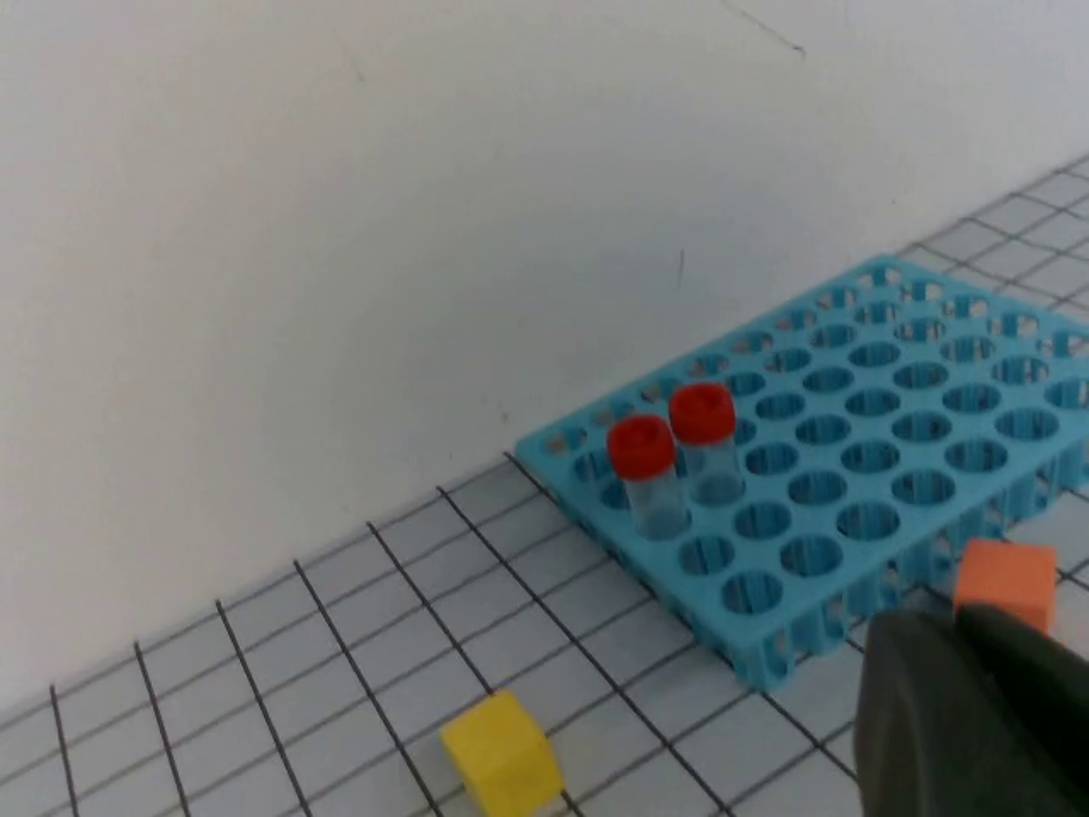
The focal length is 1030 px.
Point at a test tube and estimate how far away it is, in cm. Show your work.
Position in the image: (640, 446)
Opposite edges: (624, 486), (674, 469)
Apparent span = sqrt((674 - 624)^2 + (486 - 469)^2) = 53 px
Real span ≈ 2.4 cm
Depth = focal length * real span / apparent span = 1030 * 2.4 / 53 = 46.6 cm
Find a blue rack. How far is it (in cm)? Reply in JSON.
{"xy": [912, 404], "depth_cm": 51.2}
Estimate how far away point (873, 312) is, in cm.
59.8
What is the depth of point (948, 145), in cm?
73.0
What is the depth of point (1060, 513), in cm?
52.4
